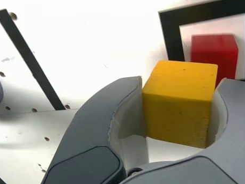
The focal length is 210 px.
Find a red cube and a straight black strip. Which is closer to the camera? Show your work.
Red cube: pixel (216, 56), depth ≈ 18.0 cm
Straight black strip: pixel (29, 60), depth ≈ 27.6 cm
Depths: 18.0 < 27.6
Closer to the camera: red cube
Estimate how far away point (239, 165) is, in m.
0.060
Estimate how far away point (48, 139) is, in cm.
37.4
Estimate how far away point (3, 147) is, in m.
0.424
